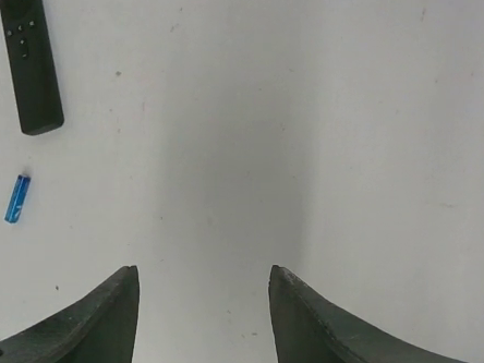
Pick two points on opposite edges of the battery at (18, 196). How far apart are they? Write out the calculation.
Real size ≈ 4.3 cm
Opposite edges: (10, 223), (25, 176)
Size in pixels = √((25 - 10)² + (223 - 176)²) = 49 px
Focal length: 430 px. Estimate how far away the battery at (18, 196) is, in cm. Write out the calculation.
Distance = focal length · real size / size in pixels = 430 · 4.3 / 49 = 37.7 cm
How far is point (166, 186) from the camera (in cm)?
33.7
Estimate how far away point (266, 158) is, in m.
0.312
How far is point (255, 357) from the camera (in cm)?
31.8
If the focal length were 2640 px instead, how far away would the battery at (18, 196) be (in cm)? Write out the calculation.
Distance = focal length · real size / size in pixels = 2640 · 4.3 / 49 = 231.7 cm
